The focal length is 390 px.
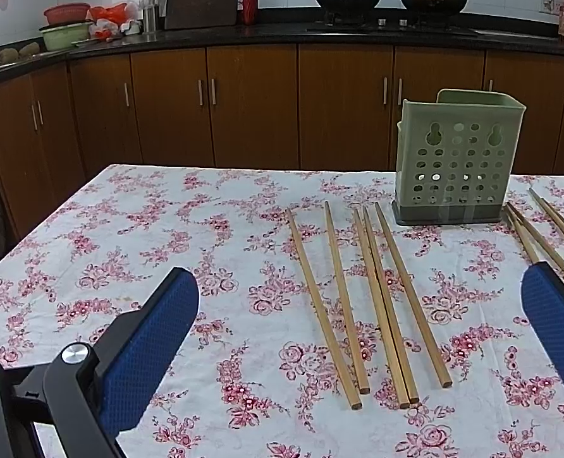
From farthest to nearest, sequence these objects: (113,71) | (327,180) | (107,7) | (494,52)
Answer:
(107,7), (113,71), (494,52), (327,180)

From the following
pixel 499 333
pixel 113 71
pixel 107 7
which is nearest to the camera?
pixel 499 333

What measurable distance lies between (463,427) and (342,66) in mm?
1403

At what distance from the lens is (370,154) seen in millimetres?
1560

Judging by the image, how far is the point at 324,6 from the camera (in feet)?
4.861

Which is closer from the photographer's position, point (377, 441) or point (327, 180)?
point (377, 441)

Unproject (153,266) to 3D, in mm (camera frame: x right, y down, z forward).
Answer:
(-129, 40, 377)

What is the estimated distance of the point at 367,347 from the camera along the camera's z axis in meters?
0.280

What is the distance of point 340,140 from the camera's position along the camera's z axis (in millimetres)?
1547

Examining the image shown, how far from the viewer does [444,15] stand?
4.600 feet

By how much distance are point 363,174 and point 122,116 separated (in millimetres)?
1464

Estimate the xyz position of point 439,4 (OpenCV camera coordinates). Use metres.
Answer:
(0.643, -0.942, 1.345)

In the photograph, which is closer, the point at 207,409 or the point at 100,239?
the point at 207,409

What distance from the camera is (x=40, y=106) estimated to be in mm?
1427

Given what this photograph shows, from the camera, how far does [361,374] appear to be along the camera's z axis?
0.842ft

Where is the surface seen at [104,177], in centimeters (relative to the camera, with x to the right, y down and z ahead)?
(-28.3, -6.8, 56.7)

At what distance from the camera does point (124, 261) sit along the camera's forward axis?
0.383 metres

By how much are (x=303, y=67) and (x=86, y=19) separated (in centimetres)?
142.3

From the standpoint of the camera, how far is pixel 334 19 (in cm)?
153.7

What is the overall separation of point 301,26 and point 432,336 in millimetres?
1614

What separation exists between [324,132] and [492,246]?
1247mm

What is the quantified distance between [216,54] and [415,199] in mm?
1288

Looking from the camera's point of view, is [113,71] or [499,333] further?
[113,71]
